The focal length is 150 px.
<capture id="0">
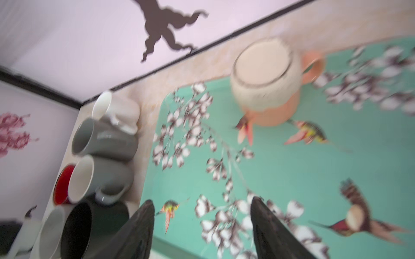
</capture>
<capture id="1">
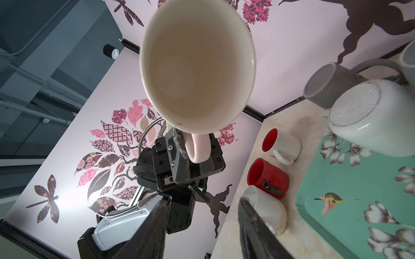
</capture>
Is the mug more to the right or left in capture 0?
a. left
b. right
a
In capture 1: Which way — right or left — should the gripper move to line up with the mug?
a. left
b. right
b
